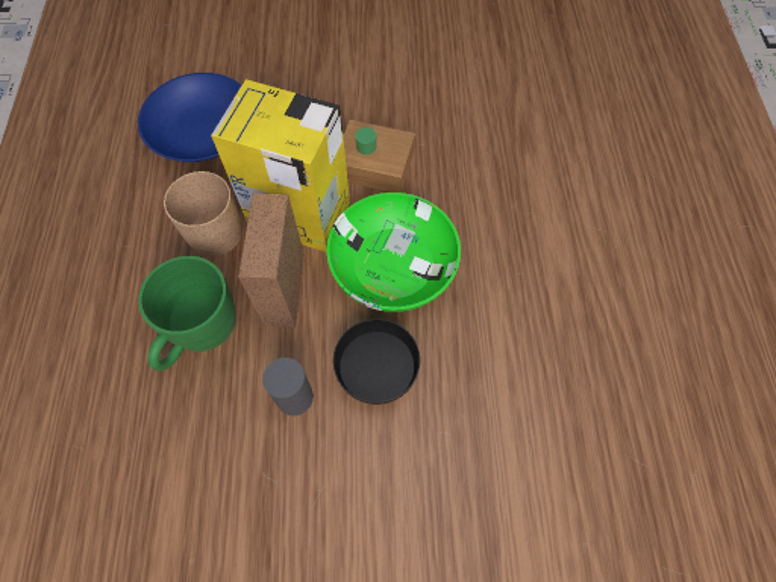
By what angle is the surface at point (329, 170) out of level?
90 degrees

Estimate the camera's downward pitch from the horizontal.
65 degrees

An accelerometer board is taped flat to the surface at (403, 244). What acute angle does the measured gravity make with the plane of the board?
90 degrees

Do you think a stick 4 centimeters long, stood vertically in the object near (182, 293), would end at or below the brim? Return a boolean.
True

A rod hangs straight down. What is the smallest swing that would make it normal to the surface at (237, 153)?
90 degrees

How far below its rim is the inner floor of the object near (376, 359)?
2 centimeters

